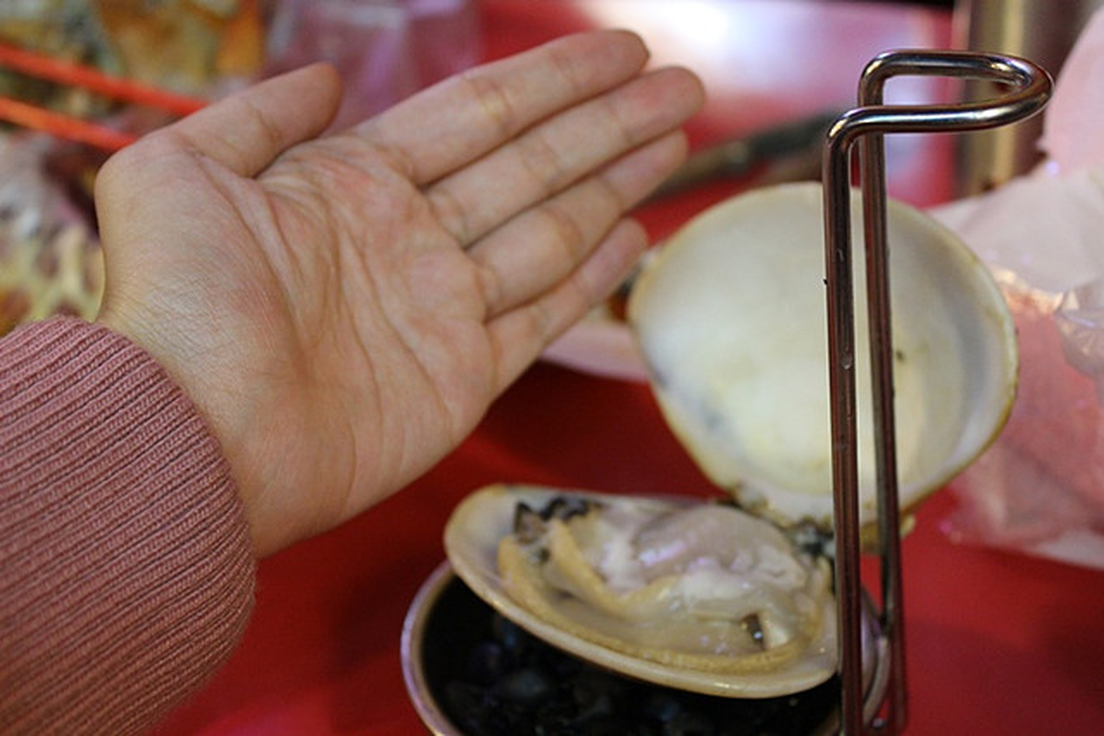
> the white shell interior @ column 778, row 347, width
Answer in a sentence.
The physical width of the white shell interior @ column 778, row 347 comes out to 0.094 metres.
> What distance is the white shell @ column 490, row 586 from the camera at? Answer in a sentence.
Seen from the camera, the white shell @ column 490, row 586 lies at a depth of 0.405 metres.
> The white shell interior @ column 778, row 347 — depth? Answer in a sentence.
The distance between the camera and the white shell interior @ column 778, row 347 comes out to 0.457 metres.
